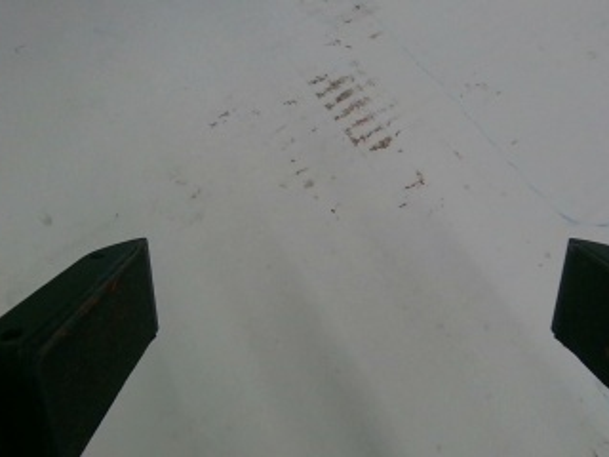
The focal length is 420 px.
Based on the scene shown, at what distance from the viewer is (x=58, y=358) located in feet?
0.208

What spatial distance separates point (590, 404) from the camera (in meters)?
0.199

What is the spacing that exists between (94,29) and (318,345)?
279mm

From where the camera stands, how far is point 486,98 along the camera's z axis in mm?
275

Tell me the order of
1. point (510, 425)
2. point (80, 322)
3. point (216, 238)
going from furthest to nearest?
1. point (216, 238)
2. point (510, 425)
3. point (80, 322)

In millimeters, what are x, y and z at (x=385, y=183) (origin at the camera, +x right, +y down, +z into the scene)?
(49, -27, 250)

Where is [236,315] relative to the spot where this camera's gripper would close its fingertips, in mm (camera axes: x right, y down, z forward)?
(-47, 40, 108)

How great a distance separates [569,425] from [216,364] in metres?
0.176

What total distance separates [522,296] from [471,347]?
4.2 centimetres

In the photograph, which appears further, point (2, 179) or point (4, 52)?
point (4, 52)

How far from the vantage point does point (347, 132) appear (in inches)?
10.45

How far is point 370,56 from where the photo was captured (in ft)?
0.956

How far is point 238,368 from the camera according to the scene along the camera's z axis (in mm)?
210

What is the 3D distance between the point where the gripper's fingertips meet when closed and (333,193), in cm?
13.9

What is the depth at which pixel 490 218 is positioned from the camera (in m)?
0.240

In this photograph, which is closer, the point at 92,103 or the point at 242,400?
the point at 242,400

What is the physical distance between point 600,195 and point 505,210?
0.061m

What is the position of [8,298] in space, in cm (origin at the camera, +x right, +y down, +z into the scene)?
(-16.0, 3.8, 22.6)

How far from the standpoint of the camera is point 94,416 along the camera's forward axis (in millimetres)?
74

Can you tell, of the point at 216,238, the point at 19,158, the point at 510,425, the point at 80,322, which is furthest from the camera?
the point at 19,158

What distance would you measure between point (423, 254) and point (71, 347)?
19.6cm

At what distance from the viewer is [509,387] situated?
0.667 feet

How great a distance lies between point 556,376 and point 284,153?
19.3 cm

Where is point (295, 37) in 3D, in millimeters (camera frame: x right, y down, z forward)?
(-6, -139, 300)

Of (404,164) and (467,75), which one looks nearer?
(404,164)

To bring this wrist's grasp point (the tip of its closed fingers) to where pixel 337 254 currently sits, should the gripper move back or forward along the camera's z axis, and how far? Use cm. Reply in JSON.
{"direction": "forward", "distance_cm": 12.1}

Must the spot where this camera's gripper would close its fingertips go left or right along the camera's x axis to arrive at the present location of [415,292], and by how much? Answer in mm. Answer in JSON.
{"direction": "right", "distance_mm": 49}
